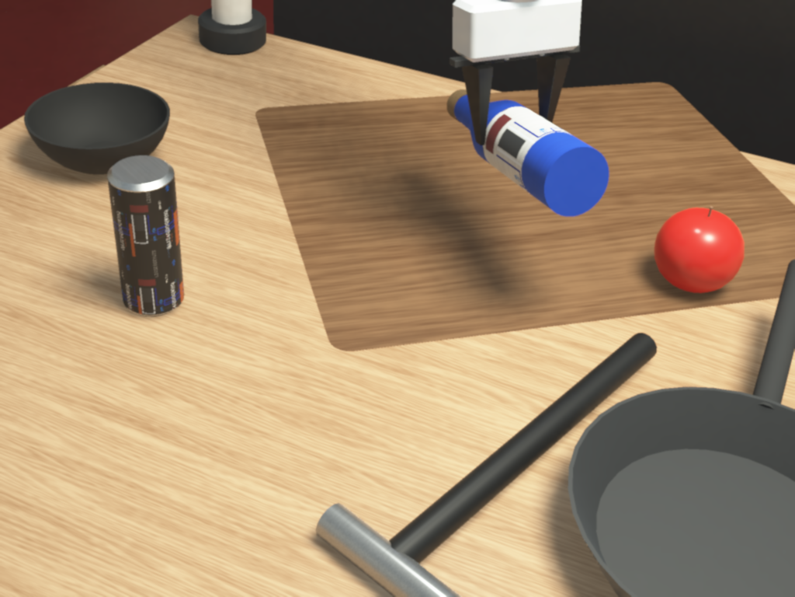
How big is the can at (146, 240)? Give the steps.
True span ≈ 13.9 cm
Endpoints: (138, 155), (154, 315)
Span in the image = sqrt((154 - 138)^2 + (315 - 155)^2) = 161 px
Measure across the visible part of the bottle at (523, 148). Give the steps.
True span ≈ 5.9 cm
Endpoints: (507, 176), (543, 117)
Span in the image = sqrt((543 - 507)^2 + (176 - 117)^2) = 69 px
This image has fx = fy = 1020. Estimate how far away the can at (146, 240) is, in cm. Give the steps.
Distance from the camera = focal length * true span / span in the image = 1020 * 13.9 / 161 = 88.1 cm
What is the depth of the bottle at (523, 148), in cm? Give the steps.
Distance from the camera = focal length * true span / span in the image = 1020 * 5.9 / 69 = 87.2 cm
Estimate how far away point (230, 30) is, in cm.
128.8
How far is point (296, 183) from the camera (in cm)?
107.3
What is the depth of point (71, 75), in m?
2.722
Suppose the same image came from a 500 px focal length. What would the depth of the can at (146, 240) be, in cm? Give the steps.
Distance from the camera = focal length * true span / span in the image = 500 * 13.9 / 161 = 43.2 cm
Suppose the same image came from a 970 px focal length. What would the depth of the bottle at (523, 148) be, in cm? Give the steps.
Distance from the camera = focal length * true span / span in the image = 970 * 5.9 / 69 = 82.9 cm
